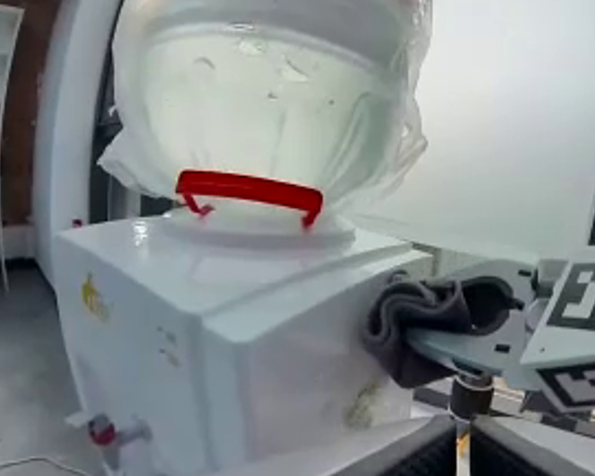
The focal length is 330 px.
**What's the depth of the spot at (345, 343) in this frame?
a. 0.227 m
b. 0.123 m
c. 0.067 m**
a

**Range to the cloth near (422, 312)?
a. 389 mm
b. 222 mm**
b

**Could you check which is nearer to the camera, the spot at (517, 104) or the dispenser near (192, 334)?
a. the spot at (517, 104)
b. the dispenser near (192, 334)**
b

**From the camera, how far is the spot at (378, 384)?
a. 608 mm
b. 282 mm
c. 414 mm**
b

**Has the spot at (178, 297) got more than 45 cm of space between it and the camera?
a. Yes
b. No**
b

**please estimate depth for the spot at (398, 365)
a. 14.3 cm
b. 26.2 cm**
b

